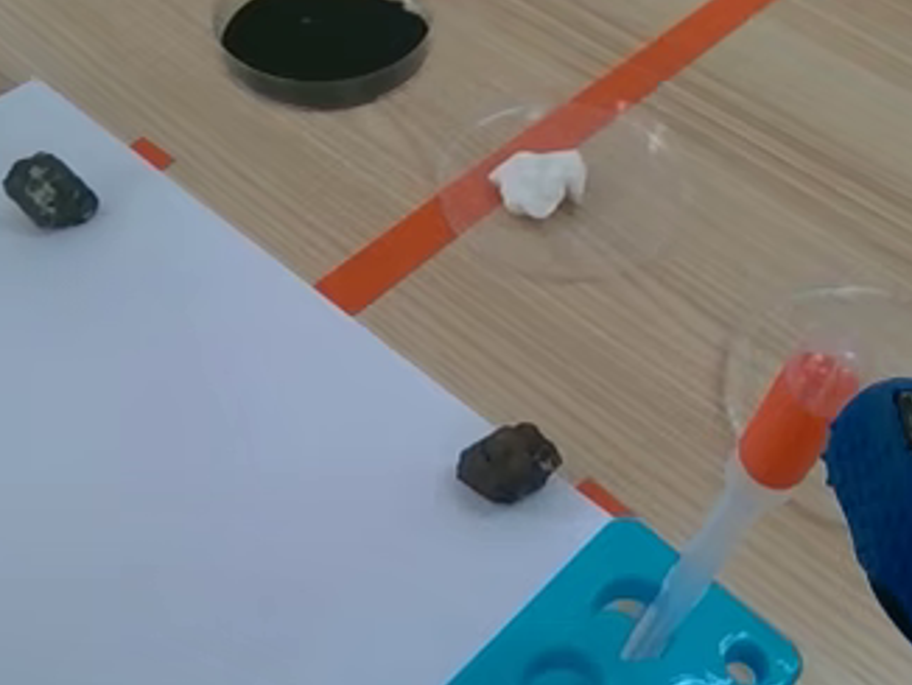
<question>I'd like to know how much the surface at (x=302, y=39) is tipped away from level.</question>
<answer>3°</answer>
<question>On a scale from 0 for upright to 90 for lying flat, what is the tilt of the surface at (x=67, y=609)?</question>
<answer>90°</answer>
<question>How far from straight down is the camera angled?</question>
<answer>38°</answer>
